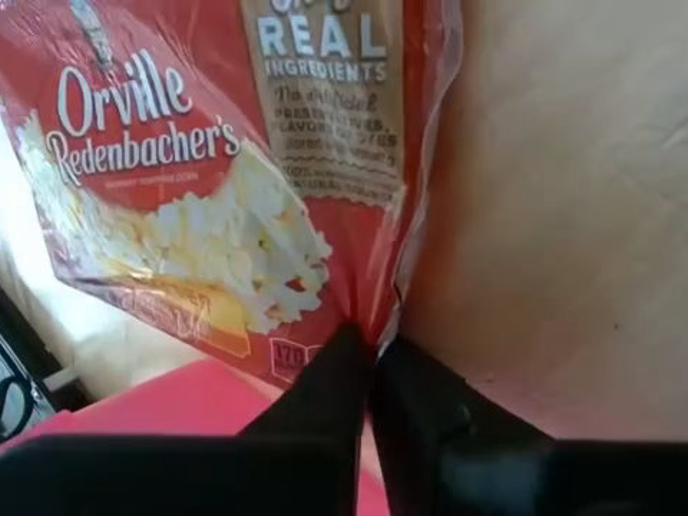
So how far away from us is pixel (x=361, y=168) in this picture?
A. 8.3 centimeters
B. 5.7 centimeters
A.
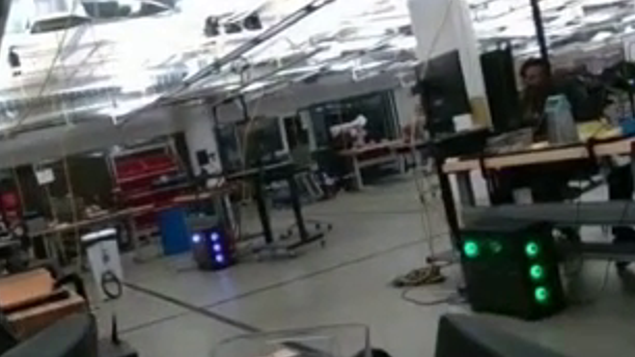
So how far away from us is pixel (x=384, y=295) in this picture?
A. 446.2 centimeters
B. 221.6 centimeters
A.
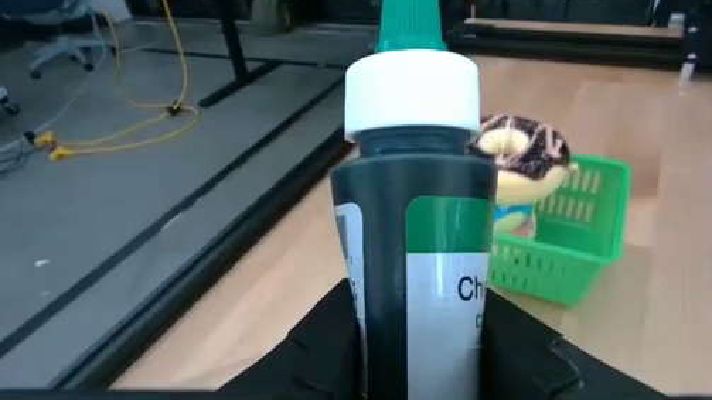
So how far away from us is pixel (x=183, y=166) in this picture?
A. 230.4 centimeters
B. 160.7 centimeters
A.
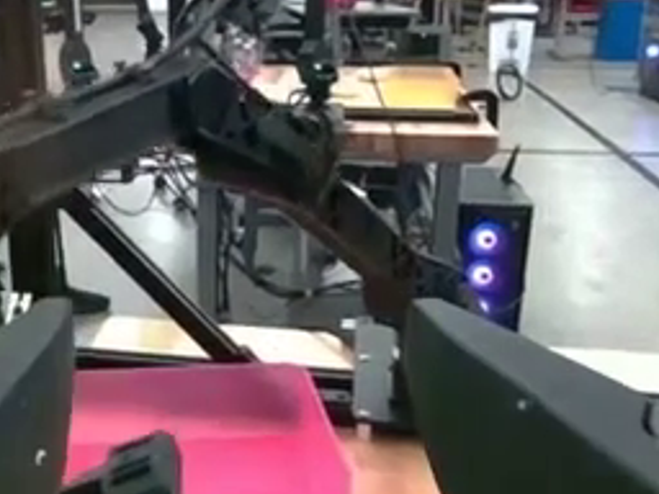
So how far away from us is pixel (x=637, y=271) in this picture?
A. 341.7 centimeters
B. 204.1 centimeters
A.
